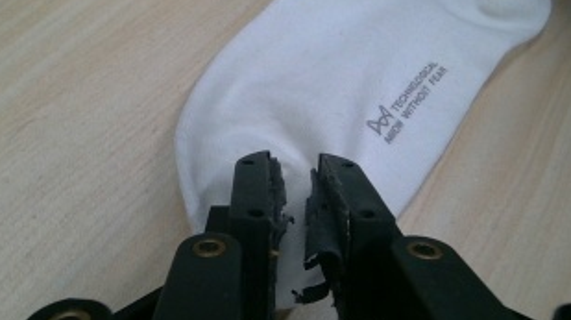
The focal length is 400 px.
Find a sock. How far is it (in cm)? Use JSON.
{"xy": [348, 76], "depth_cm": 12.5}
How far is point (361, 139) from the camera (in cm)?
11.2
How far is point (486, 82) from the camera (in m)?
0.154
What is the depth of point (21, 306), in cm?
9.4
